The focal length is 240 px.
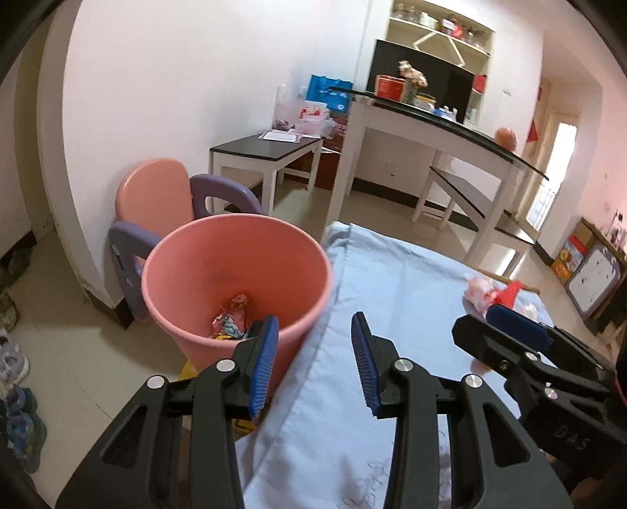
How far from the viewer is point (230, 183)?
687mm

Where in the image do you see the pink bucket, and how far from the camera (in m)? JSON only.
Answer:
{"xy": [310, 259], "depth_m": 0.318}

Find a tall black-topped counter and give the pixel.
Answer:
[451,129]

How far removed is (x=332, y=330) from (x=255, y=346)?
16.0cm

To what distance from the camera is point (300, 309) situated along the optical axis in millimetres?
338

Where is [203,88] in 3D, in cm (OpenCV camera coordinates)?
(-41.3, -62.6, 65.8)

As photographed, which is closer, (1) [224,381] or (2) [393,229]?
(1) [224,381]

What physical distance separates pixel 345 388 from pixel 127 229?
51.3 cm

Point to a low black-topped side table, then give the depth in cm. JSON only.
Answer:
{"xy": [267, 147], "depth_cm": 99.2}

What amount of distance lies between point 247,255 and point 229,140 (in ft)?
2.926

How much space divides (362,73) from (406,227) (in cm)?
124.0

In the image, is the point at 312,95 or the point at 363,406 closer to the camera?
the point at 363,406

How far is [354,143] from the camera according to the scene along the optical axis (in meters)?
0.722

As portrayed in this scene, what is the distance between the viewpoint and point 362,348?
0.312 feet

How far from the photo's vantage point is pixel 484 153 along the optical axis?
0.606 metres

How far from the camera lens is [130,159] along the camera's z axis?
49.6 centimetres

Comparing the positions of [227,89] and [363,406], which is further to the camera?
[227,89]

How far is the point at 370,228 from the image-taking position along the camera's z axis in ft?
4.933

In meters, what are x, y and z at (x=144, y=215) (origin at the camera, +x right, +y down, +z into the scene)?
(-0.456, -0.113, 0.524)

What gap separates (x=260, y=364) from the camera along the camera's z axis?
8.3 centimetres

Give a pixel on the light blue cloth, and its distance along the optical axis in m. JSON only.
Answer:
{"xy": [396, 298], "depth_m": 0.313}
